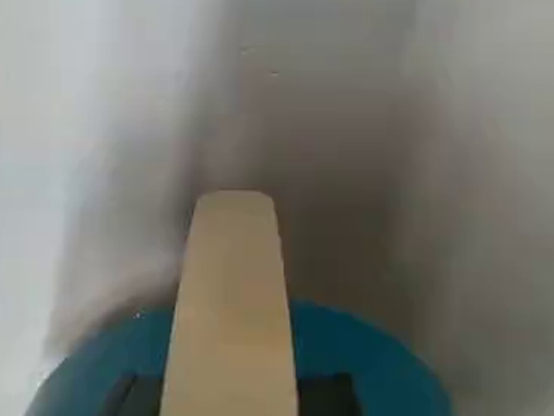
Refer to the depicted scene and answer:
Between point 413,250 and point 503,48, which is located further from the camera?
point 413,250

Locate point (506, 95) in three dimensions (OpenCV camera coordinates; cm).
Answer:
(9.4, -4.6, 23.8)

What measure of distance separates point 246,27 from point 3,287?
165mm

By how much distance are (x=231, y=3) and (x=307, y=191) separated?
83 millimetres

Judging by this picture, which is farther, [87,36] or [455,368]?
[455,368]

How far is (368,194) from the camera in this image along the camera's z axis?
0.839ft

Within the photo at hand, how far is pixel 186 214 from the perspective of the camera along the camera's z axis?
257 mm

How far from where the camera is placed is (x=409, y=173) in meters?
0.252

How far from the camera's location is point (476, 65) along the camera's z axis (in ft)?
0.764

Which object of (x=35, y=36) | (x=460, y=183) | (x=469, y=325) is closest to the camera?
(x=35, y=36)

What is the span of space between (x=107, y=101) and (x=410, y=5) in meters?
0.125

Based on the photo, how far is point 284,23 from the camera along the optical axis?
0.224 meters

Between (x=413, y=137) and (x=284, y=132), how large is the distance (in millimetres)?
54

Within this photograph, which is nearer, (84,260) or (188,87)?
(188,87)

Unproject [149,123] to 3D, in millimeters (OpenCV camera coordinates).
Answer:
(-53, -35, 239)

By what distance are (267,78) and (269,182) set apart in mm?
45

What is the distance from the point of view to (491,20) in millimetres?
225

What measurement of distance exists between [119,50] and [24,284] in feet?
0.398

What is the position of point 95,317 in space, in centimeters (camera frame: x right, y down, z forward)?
(-8.8, 5.3, 27.9)

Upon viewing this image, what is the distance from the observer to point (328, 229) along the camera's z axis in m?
0.262

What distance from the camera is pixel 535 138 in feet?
0.809

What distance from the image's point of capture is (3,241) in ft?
0.853

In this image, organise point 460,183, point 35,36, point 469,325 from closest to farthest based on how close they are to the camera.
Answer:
point 35,36, point 460,183, point 469,325
